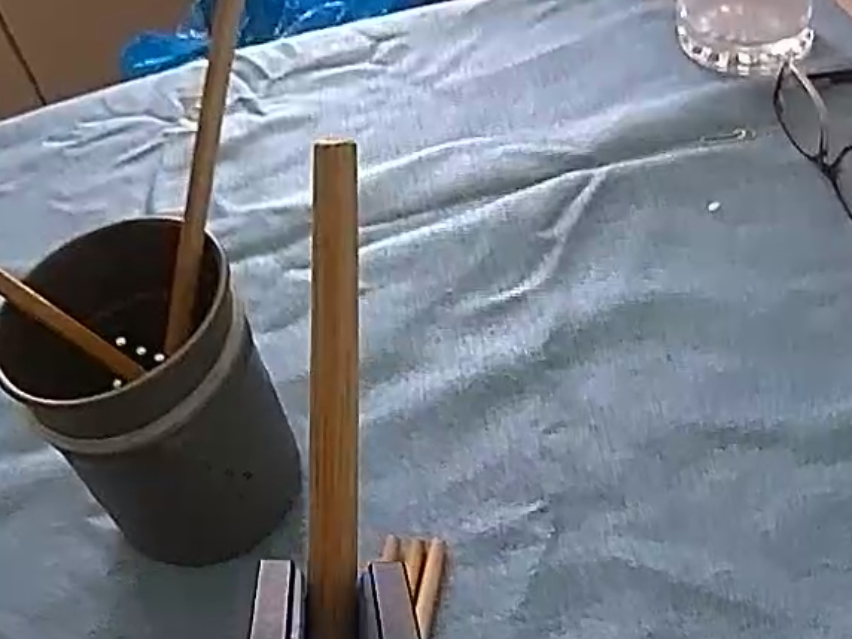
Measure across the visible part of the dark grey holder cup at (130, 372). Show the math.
Actual span ≈ 12.3 cm
Endpoints: (78, 237), (205, 563)
Span in the image = sqrt((205 - 78)^2 + (563 - 237)^2) = 350 px
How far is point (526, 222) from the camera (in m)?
0.399
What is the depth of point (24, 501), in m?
0.369
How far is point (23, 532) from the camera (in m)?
0.357
